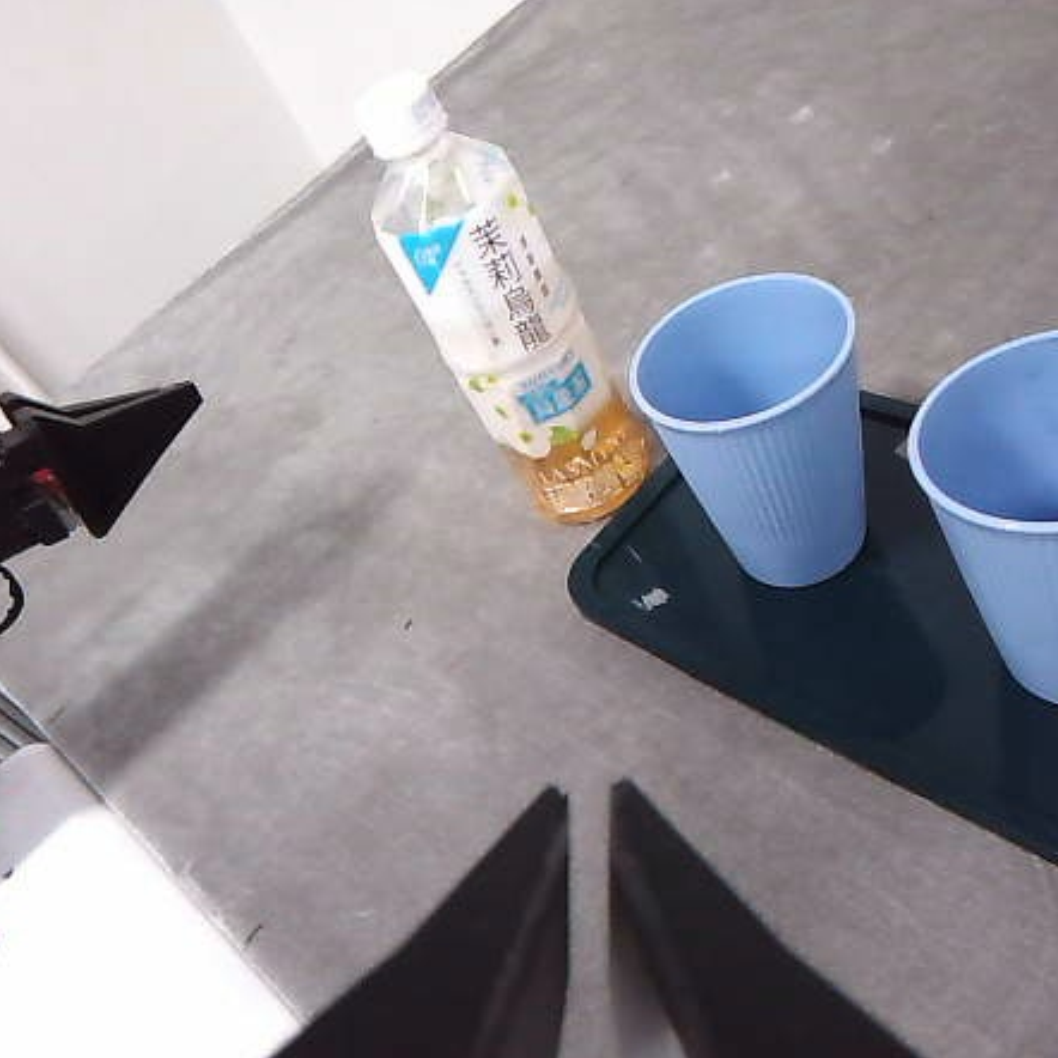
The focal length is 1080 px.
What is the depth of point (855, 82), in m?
0.676
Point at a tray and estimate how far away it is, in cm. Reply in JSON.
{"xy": [877, 685], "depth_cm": 39.8}
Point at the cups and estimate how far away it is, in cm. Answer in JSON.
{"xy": [757, 420], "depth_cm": 36.0}
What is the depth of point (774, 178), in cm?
64.3
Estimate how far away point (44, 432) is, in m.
0.445
